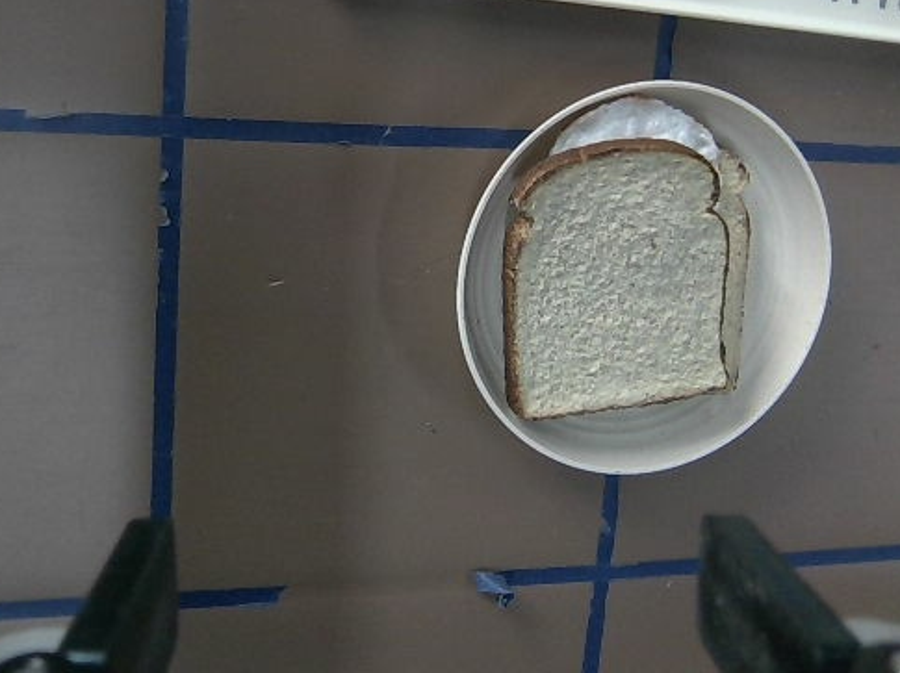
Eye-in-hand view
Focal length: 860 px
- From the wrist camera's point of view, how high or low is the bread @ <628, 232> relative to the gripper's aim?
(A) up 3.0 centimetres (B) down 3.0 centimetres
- A
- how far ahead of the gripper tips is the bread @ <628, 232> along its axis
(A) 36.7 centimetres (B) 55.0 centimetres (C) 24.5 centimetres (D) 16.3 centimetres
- C
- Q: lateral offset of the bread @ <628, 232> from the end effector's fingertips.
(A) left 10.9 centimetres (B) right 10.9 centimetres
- B
